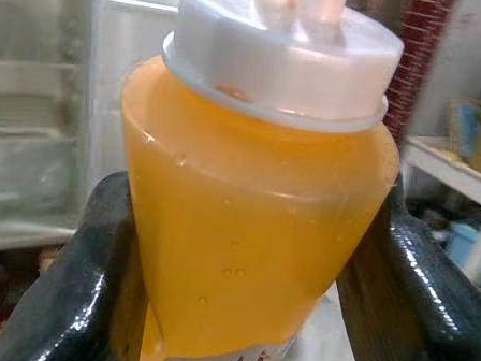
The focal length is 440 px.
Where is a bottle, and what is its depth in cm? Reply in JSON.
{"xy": [262, 153], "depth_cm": 6.1}
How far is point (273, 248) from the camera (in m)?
0.066
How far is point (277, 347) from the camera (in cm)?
9.2
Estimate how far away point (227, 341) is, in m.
0.085
